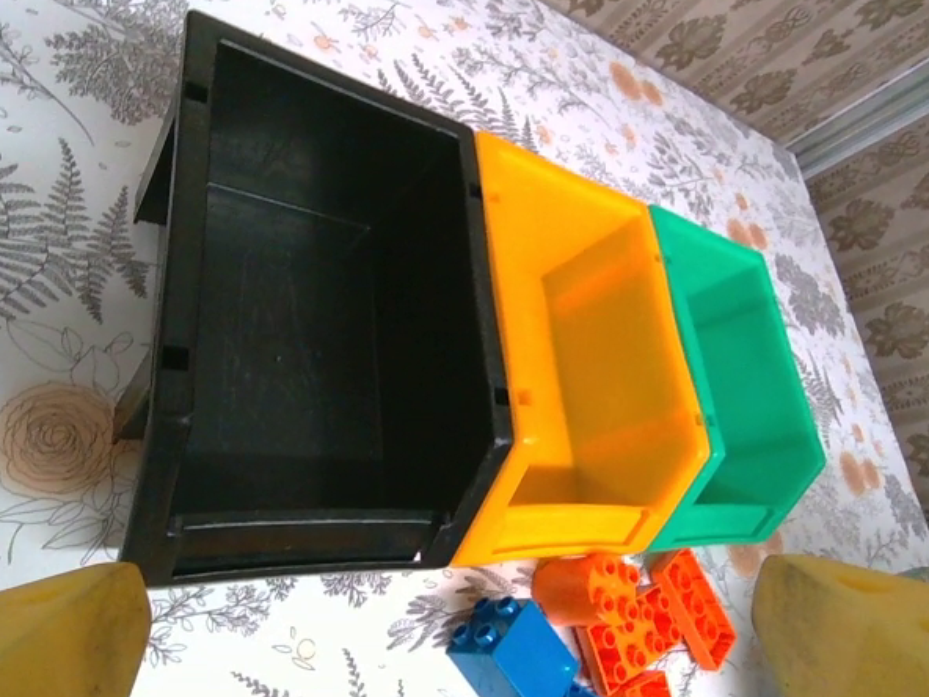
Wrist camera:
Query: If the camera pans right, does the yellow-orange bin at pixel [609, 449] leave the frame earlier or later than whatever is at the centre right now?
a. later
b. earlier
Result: a.
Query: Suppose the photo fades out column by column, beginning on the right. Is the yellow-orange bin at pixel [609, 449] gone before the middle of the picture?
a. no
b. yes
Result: b.
